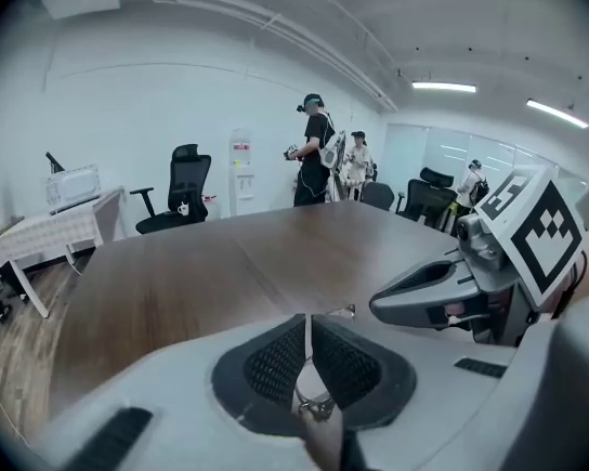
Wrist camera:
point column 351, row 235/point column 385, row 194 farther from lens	point column 385, row 194
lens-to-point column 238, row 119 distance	1.86 m
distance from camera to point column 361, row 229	0.55 m
